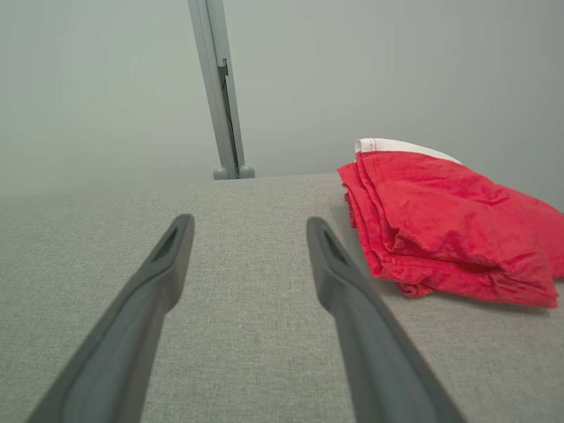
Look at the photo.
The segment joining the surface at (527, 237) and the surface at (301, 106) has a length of 19.9 inches.
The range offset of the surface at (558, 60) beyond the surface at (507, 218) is 12.4 inches.
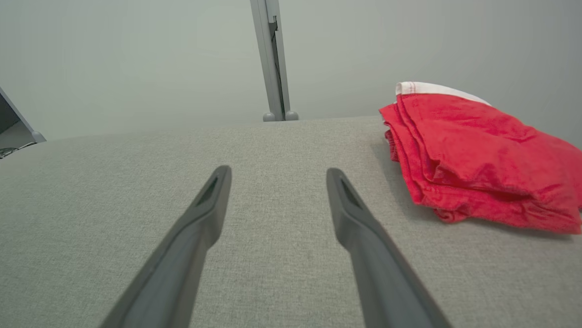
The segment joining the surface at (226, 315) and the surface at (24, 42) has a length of 41.2 inches.
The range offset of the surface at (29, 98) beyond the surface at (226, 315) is 24.0 inches.
